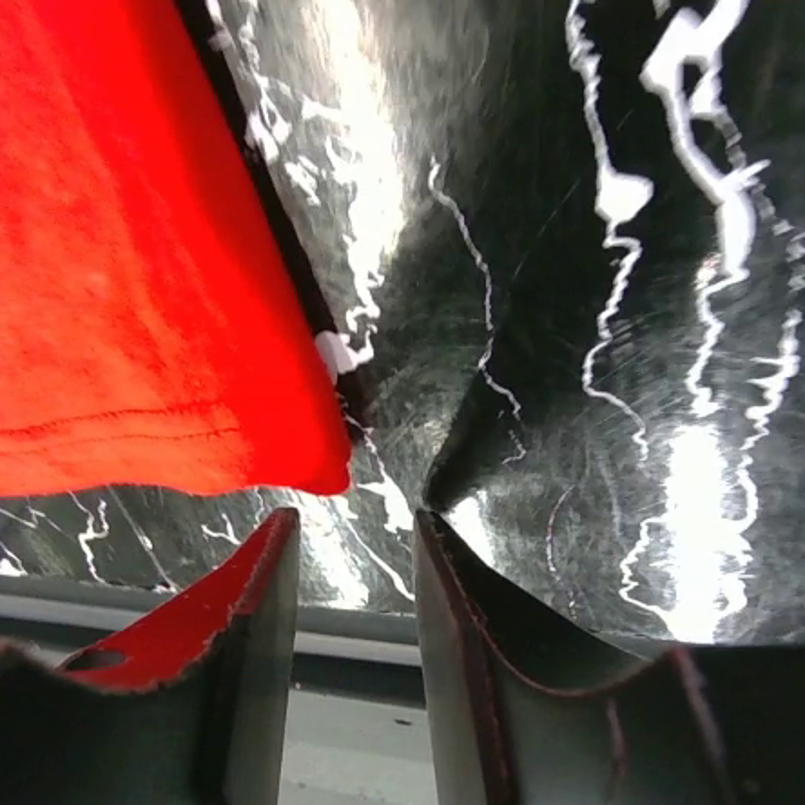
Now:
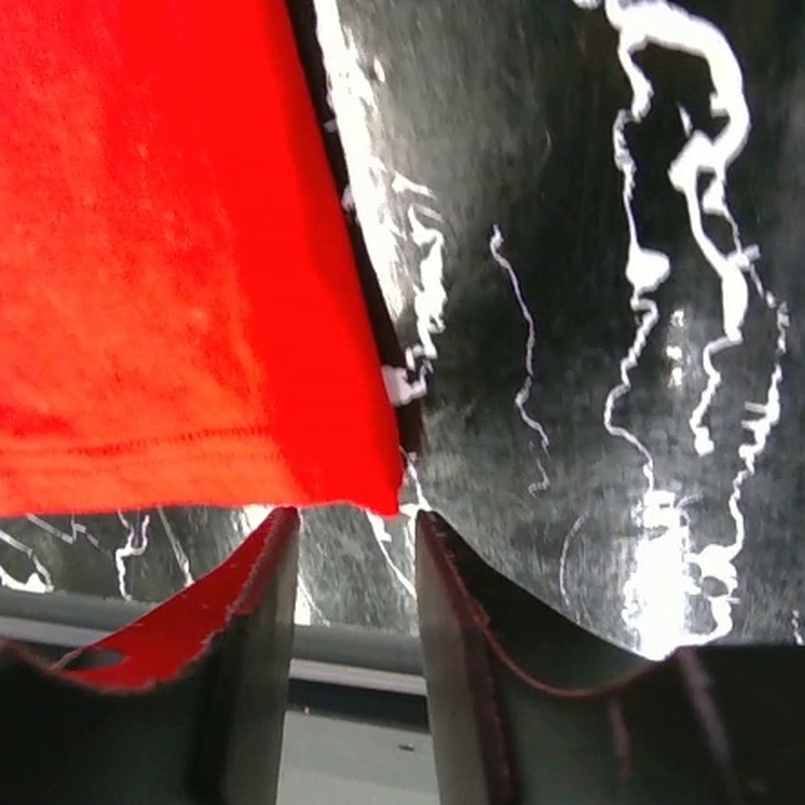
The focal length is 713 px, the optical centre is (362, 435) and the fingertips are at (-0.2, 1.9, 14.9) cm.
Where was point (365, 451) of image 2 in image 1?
[304, 429]
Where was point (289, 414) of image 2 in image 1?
[213, 390]
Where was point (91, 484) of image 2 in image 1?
[23, 467]
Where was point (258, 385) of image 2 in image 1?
[174, 357]
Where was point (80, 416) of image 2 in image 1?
out of view
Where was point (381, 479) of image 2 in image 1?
[327, 458]
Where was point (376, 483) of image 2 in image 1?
[321, 462]
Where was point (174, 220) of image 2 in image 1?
[48, 168]
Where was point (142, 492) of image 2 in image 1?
[77, 473]
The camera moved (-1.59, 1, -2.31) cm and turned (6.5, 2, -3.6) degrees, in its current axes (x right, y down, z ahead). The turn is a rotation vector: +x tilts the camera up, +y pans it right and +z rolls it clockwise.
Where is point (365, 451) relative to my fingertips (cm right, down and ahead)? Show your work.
In image 1: (304, 429)
Lens distortion: small
Corrected for the turn = (304, 429) rotated by (-6.5, -2, 3.6) degrees = (276, 506)
Parallax in x = 276 − 365 = -89 px
Pixels from centre = 276 − 362 = -86 px
Depth = (focal length × move right − pixels from centre × move ahead) ÷ parallax = (713 × (-1.59) − (-86) × (-2.31)) ÷ (-89) = (-1133.67 − 198.66) ÷ (-89) = -1332.33 ÷ (-89) = 15.0 cm
Right of the camera = (x − centre x) × depth ÷ focal length = (365 − 362) × 15.0 ÷ 713 = 0.1 cm
Down from the camera = (y − centre y) × depth ÷ focal length = (451 − 435) × 15.0 ÷ 713 = 0.3 cm
From the fingertips = (right, down, depth) − fingertips = (0.1, 0.3, 15.0) − (-0.2, 1.9, 14.9) = (0.3, -1.6, 0.1) cm
Is that point where the fingertips would close? maybe
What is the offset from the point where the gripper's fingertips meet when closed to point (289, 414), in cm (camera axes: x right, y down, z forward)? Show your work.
In image 1: (213, 390)
Lens distortion: small
Corrected for the turn = (213, 390) rotated by (-6.5, -2, 3.6) degrees = (188, 461)
Parallax in x = 188 − 289 = -101 px
Pixels from centre = 188 − 362 = -174 px
Depth = (focal length × move right − pixels from centre × move ahead) ÷ parallax = (713 × (-1.59) − (-174) × (-2.31)) ÷ (-101) = (-1133.67 − 401.94) ÷ (-101) = -1535.61 ÷ (-101) = 15.2 cm
Right of the camera = (x − centre x) × depth ÷ focal length = (289 − 362) × 15.2 ÷ 713 = -1.6 cm
Down from the camera = (y − centre y) × depth ÷ focal length = (414 − 435) × 15.2 ÷ 713 = -0.4 cm
From the fingertips = (right, down, depth) − fingertips = (-1.6, -0.4, 15.2) − (-0.2, 1.9, 14.9) = (-1.4, -2.3, 0.3) cm
Is that point where the fingertips would close? no
